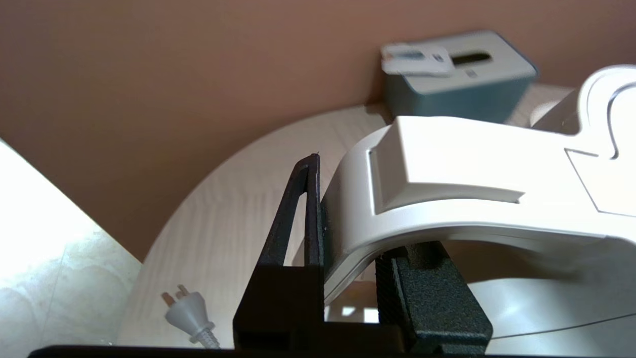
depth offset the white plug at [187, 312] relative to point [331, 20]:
-9.3 cm.
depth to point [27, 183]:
151.7 cm.
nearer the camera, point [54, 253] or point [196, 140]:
Point [196, 140].
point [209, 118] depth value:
48.6 cm.
